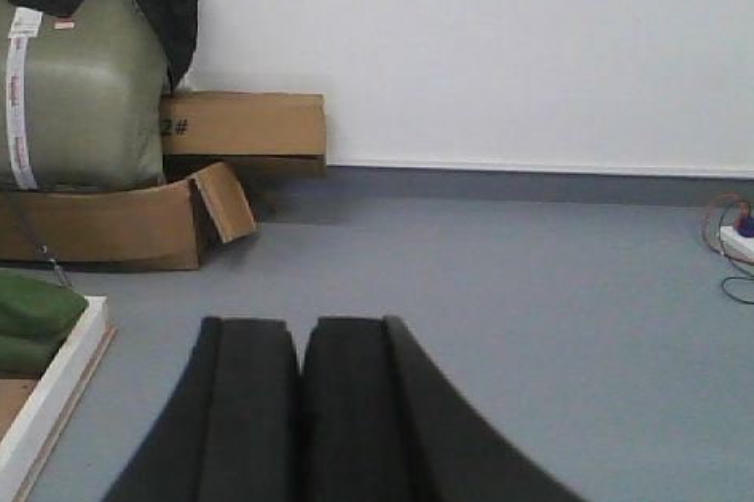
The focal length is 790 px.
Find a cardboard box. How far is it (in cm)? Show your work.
Location: (267, 134)
Endpoints: (241, 173), (244, 93)
Apparent size = √((244 - 241)² + (173 - 93)²) = 80 px
Physical size ≈ 23.7 cm
Depth = focal length × physical size / apparent size = 790 × 23.7 / 80 = 234.0 cm
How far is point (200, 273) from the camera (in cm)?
202.3
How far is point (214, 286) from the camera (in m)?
1.961
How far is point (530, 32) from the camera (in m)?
2.288
